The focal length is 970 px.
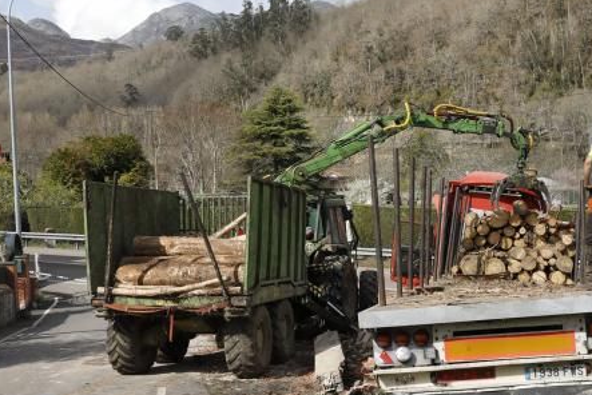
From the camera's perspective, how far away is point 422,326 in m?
6.59

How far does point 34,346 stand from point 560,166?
41.6m

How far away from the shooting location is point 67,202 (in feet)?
160

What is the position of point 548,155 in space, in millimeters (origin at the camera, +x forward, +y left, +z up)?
(55118, -14477, 2395)

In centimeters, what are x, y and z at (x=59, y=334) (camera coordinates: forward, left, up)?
(1739, 424, -247)

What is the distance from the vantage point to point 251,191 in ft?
36.4

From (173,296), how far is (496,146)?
42.3 meters

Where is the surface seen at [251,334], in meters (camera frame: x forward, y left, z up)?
(11.41, 0.52, -1.63)

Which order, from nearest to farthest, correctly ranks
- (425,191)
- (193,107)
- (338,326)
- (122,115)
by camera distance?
(425,191), (338,326), (193,107), (122,115)

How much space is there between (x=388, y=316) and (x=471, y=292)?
1.17 m

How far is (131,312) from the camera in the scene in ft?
37.9

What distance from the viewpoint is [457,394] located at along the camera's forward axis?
6.45 metres

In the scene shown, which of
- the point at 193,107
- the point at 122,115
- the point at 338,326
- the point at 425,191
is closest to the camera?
the point at 425,191

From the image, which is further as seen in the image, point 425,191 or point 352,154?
point 352,154

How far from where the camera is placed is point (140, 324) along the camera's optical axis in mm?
12034

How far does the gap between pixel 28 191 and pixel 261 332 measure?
136ft

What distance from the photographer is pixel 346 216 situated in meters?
15.2

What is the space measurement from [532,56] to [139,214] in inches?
2731

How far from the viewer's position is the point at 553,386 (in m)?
6.36

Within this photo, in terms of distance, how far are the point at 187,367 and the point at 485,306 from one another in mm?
7043

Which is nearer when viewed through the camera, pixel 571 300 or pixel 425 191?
pixel 571 300

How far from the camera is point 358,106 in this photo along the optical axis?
2998 inches

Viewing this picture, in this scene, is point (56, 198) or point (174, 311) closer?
point (174, 311)
